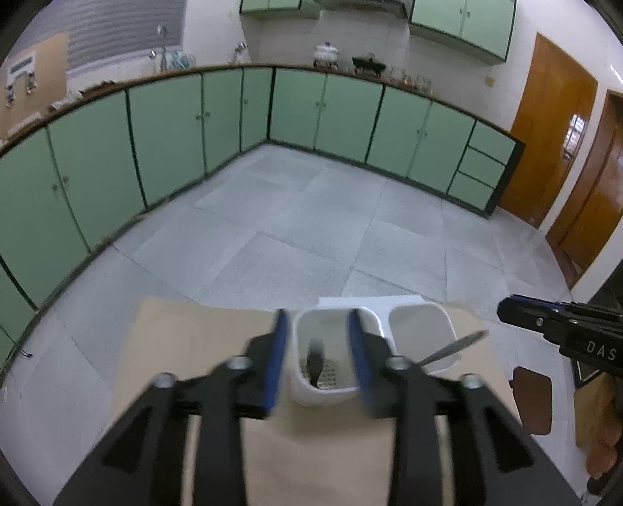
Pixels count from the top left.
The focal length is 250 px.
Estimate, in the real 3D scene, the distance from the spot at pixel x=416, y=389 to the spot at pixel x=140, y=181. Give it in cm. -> Around 145.7 centimeters.
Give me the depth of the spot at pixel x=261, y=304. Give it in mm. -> It's roughly 938 millimeters from the lens.
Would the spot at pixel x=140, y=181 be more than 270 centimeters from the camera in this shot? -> no
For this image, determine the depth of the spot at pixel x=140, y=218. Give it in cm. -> It's roughly 118.5 centimeters from the lens.
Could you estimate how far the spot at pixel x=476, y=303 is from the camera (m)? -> Close to 1.074 meters.
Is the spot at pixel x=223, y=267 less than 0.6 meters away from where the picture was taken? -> no
